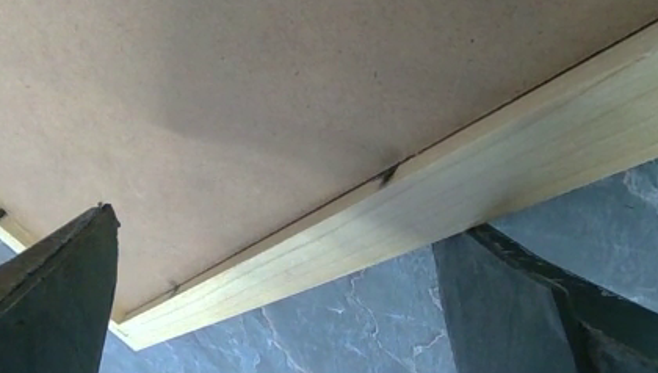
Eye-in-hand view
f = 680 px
(1) Estimate the camera's range to pixel (569, 7).
Solution: about 9 cm
(2) Okay, how far behind pixel (36, 337) does pixel (135, 18) sit?
Solution: about 5 cm
(3) Which is at less depth: pixel (578, 268) or pixel (212, 206)?
Solution: pixel (578, 268)
